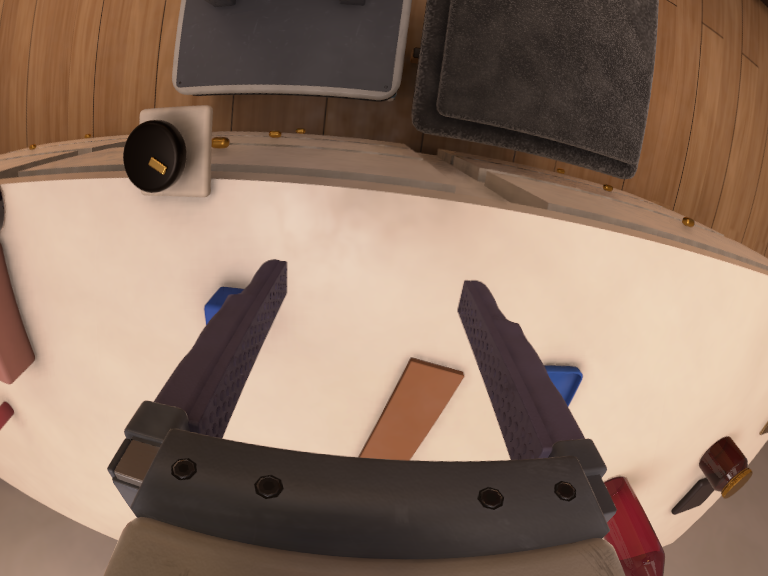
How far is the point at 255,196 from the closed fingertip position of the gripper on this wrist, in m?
0.13

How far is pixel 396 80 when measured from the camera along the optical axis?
0.71 metres

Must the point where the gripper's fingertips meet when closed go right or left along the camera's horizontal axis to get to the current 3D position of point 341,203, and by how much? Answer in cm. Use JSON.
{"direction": "left", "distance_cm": 2.5}

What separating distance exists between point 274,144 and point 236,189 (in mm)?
321

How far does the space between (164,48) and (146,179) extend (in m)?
1.05

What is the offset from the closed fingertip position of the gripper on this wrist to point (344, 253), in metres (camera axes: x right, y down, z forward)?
(-0.024, -0.024, 0.091)

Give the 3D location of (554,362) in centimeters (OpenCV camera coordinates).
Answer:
(15.6, 6.8, 30.6)

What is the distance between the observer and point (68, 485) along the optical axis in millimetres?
442

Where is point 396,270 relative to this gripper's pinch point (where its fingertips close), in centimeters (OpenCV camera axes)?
(1.3, -1.2, 9.7)

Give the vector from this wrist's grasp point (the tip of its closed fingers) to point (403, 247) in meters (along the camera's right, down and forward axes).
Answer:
(0.018, -0.028, 0.089)

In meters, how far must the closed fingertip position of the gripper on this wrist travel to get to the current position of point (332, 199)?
0.10

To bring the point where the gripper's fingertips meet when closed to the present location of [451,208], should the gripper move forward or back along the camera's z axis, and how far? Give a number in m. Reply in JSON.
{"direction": "forward", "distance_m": 0.077}

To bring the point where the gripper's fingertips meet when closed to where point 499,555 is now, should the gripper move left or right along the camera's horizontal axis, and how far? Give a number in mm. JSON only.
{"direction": "right", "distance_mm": 22}

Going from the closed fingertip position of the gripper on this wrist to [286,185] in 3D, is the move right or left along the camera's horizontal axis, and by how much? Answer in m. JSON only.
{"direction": "left", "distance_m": 0.062}

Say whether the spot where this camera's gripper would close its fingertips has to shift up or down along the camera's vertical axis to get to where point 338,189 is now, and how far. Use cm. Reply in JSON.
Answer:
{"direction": "up", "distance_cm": 6.5}

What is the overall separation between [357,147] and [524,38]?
319mm

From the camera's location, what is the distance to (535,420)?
0.09 metres

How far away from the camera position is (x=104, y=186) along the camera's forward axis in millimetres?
229

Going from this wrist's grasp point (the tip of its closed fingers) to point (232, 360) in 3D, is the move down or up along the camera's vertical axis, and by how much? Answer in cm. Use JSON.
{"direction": "down", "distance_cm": 2.1}

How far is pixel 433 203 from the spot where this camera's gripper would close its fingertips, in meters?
0.10
